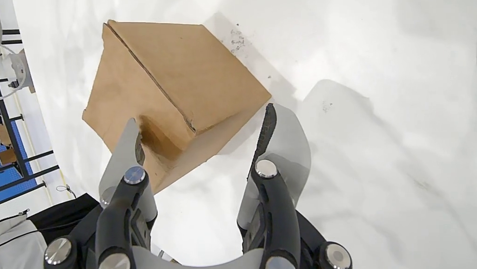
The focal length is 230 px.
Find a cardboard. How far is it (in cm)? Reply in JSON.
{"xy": [171, 77], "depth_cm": 11.3}
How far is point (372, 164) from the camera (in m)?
0.122
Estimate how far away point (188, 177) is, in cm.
24.1
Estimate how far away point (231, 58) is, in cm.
15.8
